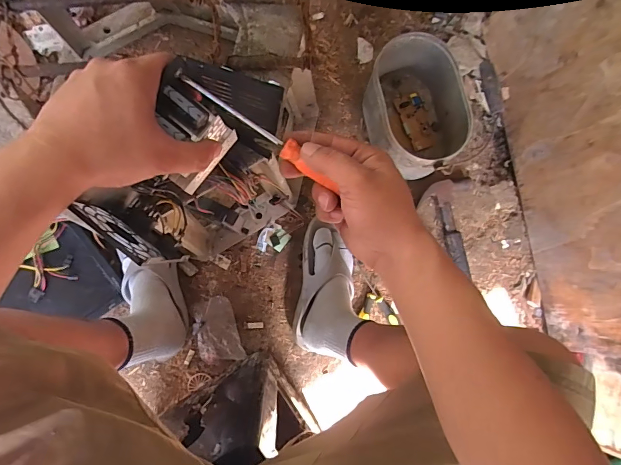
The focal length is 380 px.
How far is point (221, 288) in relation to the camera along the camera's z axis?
775 mm

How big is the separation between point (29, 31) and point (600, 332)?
4.051 ft

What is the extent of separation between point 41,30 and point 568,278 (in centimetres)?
115.6

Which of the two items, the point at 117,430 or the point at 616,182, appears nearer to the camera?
the point at 117,430

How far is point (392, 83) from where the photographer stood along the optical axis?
80.9 cm

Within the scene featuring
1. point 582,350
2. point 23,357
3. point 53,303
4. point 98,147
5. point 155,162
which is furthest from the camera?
point 582,350

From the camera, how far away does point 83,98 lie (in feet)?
0.812

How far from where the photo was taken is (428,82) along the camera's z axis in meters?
0.797

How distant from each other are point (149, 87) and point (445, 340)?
27.9 centimetres

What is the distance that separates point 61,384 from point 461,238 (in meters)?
0.701

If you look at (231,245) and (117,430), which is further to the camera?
(231,245)

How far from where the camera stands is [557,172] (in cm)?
76.1

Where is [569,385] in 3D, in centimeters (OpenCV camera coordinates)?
(21.4, 12.7, 31.3)

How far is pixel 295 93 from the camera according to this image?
0.657 m

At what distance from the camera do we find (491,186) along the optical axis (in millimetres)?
804

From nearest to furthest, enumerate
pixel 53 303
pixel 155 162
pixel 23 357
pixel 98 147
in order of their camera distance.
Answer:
pixel 98 147 → pixel 155 162 → pixel 23 357 → pixel 53 303

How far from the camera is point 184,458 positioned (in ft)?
1.191

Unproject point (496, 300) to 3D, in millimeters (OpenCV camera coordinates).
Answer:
(393, 143, 799)

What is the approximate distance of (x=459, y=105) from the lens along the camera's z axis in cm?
70.7

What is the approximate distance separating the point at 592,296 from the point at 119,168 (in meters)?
0.826

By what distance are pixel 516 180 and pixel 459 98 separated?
10.14 inches

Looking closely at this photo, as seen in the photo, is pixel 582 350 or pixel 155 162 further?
pixel 582 350

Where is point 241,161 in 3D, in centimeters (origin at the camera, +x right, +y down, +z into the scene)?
(-7.9, -8.3, 43.8)
